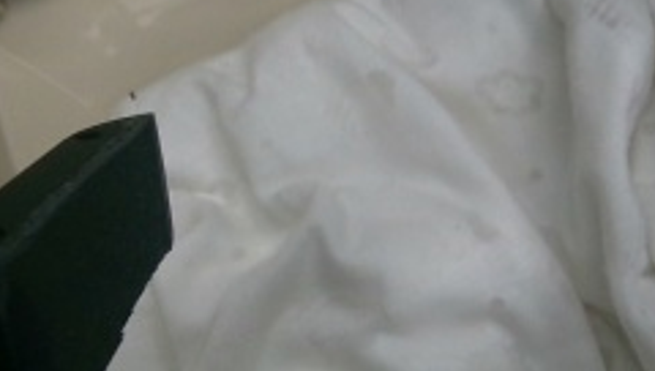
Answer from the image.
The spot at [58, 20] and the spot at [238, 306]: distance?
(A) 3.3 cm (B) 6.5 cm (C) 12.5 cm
(C) 12.5 cm
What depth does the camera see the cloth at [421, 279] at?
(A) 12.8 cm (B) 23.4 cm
(A) 12.8 cm
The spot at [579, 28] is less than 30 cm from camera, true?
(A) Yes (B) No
(A) Yes
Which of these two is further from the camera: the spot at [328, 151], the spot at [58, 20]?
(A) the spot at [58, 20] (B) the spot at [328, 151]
(A) the spot at [58, 20]
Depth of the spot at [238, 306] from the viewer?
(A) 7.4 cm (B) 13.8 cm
(B) 13.8 cm
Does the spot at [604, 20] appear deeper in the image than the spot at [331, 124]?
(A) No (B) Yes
(A) No
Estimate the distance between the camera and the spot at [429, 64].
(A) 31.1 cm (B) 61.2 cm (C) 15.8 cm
(C) 15.8 cm
